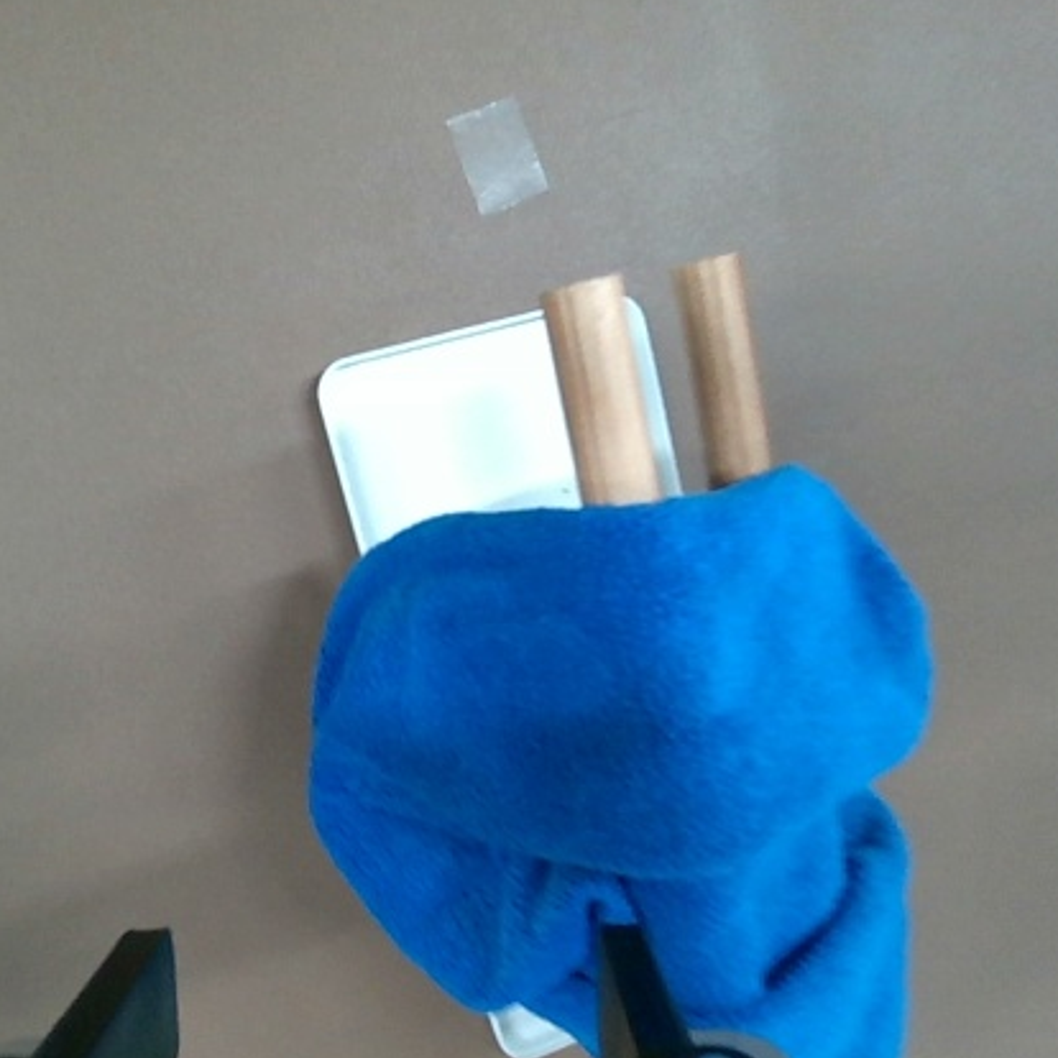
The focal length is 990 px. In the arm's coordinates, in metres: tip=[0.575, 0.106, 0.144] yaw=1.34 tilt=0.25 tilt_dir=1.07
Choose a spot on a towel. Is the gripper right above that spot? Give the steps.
Towel: pixel (619, 709)
Going straight down, the gripper lands at: (328, 795)
Error right in the picture ~ 0.048 m
Error up in the picture ~ 0.036 m
Picture right, in the arm's axes = (cos(yaw), sin(yaw)) = (cos(1.34), sin(1.34)) = (0.229, 0.973)
Picture up, in the arm's axes = (-sin(yaw), cos(yaw)) = (-0.973, 0.229)
Move = error right * picture right + error up * picture up = 0.048 * (0.229, 0.973) + 0.036 * (-0.973, 0.229) = (-0.024, 0.055) m
New position = tip + move = (0.575, 0.106) + (-0.024, 0.055) = (0.551, 0.161) m
Length of the move = sqrt((-0.024)**2 + 0.055**2) = 0.060 m
Lined up (within 0.02 m)? 0.060 >= 0.02, so no
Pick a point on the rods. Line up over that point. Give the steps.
Rods: pixel (604, 392)
Going straight down, the gripper lands at: (328, 795)
Error right in the picture ~ 0.045 m
Error up in the picture ~ 0.095 m
Picture right, in the arm's axes = (cos(yaw), sin(yaw)) = (cos(1.34), sin(1.34)) = (0.229, 0.973)
Picture up, in the arm's axes = (-sin(yaw), cos(yaw)) = (-0.973, 0.229)
Move = error right * picture right + error up * picture up = 0.045 * (0.229, 0.973) + 0.095 * (-0.973, 0.229) = (-0.082, 0.066) m
New position = tip + move = (0.575, 0.106) + (-0.082, 0.066) = (0.493, 0.172) m
Length of the move = sqrt((-0.082)**2 + 0.066**2) = 0.105 m
Lined up to begin with (within 0.02 m)? 0.105 >= 0.02, so no
